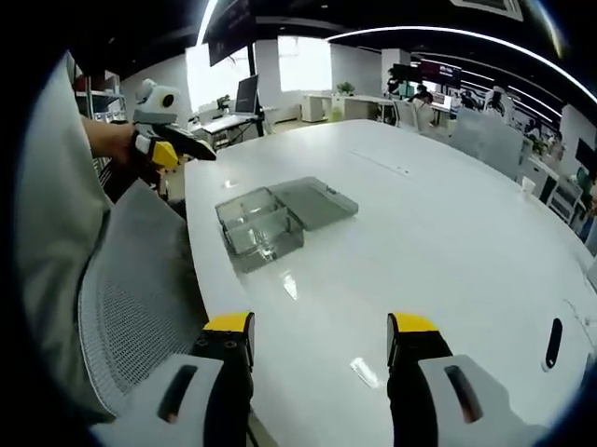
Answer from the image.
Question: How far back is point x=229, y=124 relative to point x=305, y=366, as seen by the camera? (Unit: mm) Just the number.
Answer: 666

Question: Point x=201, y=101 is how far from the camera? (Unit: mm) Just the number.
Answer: 3212

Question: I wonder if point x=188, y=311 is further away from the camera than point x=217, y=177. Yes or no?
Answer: No.

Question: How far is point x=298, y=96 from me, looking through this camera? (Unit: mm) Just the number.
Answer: 4394

